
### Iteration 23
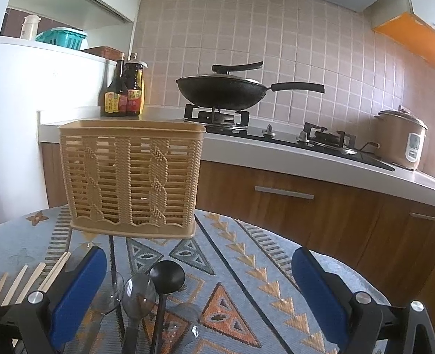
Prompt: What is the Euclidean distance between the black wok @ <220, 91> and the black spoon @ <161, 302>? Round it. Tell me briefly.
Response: About 0.54 m apart.

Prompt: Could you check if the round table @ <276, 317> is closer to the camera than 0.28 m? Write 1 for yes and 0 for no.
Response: 1

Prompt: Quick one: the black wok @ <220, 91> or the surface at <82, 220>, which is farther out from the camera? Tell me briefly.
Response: The more distant is the black wok @ <220, 91>.


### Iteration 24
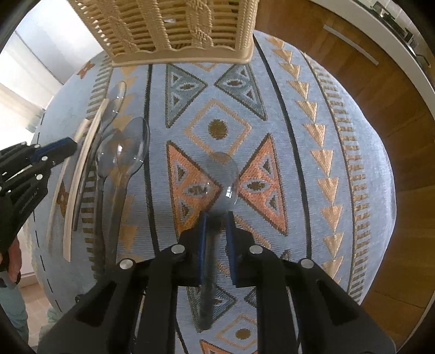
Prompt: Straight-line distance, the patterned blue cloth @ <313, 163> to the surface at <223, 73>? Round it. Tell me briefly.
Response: Around 0.14 m.


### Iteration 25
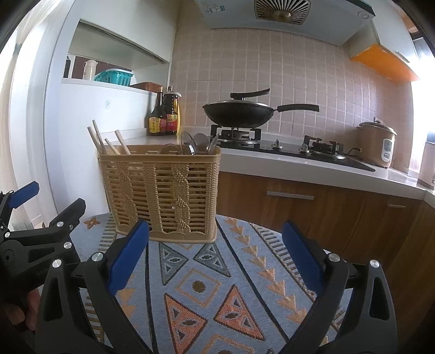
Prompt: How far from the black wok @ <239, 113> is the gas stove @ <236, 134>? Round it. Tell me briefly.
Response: 0.11 m or so.

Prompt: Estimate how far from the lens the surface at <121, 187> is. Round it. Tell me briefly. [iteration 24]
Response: Depth: 0.15 m.

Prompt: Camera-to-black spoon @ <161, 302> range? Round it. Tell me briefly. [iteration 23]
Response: Roughly 0.20 m.

